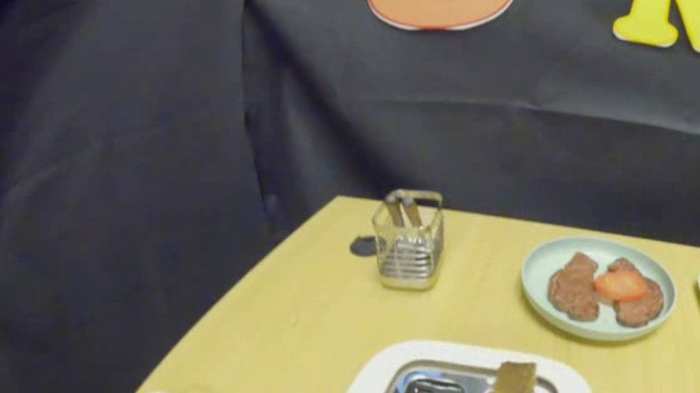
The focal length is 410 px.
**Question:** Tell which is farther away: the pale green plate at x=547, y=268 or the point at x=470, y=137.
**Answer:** The point at x=470, y=137

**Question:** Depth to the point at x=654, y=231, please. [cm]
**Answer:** 60.1cm

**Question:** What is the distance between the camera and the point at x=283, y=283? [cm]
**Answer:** 53.2cm

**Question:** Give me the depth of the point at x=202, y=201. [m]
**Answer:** 0.786m

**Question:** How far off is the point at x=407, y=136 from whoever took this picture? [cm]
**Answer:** 76.4cm

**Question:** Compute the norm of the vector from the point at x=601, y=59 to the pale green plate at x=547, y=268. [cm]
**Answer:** 43.5cm

